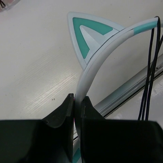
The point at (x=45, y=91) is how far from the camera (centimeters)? 36.9 cm
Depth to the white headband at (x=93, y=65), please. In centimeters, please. 11.9 cm
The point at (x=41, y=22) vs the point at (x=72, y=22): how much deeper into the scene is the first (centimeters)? 25.2 cm
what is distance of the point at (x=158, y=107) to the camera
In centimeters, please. 35.7 cm
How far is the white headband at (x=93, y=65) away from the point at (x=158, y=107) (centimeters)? 32.2 cm
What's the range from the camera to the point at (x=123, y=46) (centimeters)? 36.6 cm
